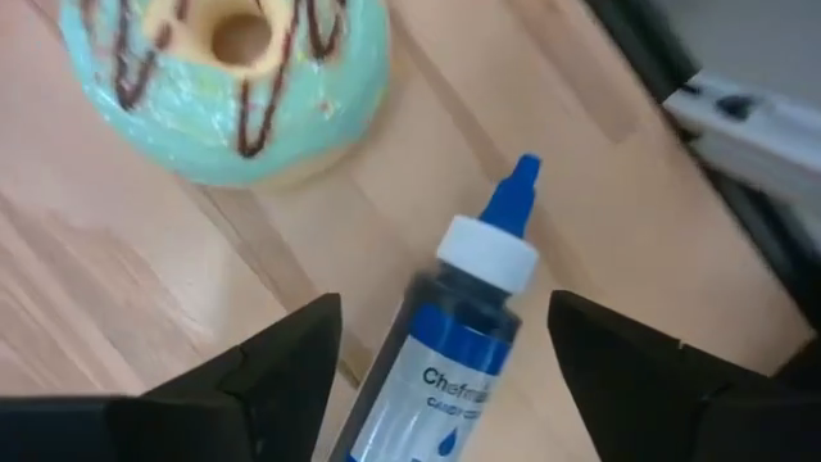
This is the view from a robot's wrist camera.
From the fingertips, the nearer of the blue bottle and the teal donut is the blue bottle.
